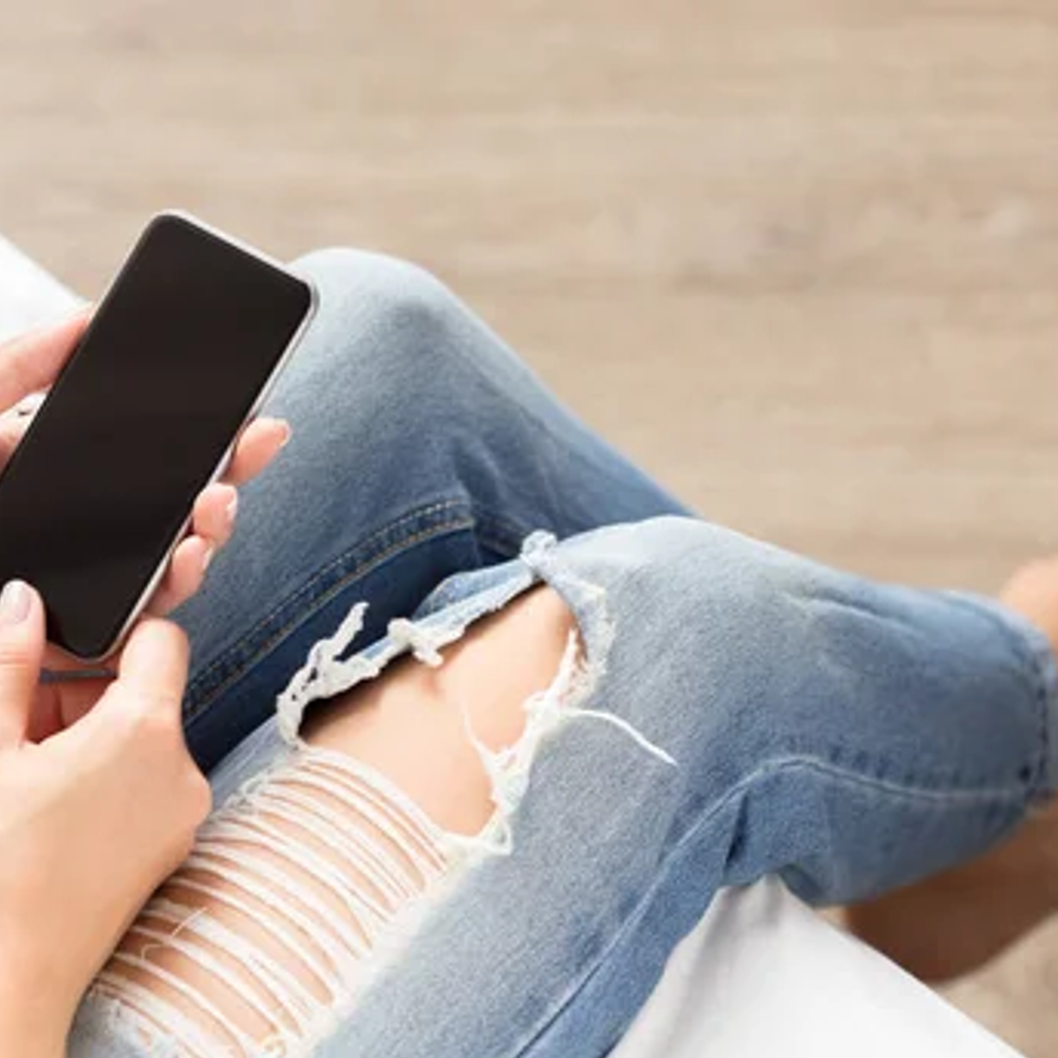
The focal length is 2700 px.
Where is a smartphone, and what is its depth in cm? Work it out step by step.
Position in the image: (136, 432)
Edge pixels: (47, 635), (244, 247)
Size in pixels = sqrt((244 - 47)**2 + (635 - 247)**2) = 435 px
Actual size ~ 14.7 cm
Depth = focal length * actual size / size in pixels = 2700 * 14.7 / 435 = 91.2 cm
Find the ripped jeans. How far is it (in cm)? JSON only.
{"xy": [333, 856], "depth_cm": 87.6}
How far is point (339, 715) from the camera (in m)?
0.92
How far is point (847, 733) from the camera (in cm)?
93.6
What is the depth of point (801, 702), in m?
0.92
